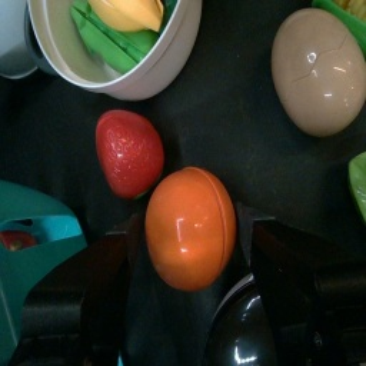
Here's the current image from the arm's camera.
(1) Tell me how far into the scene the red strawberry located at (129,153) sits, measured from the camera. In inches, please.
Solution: Its depth is about 6.1 inches.
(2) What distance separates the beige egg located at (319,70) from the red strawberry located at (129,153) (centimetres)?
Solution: It comes to 12.1 centimetres.
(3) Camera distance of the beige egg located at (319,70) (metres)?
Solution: 0.122 metres from the camera.
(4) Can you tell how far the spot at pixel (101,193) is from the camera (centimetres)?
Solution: I'd estimate 21.3 centimetres.
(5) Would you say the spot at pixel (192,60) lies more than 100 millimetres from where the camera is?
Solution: Yep.
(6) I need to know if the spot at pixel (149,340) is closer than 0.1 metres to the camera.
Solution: Nope.
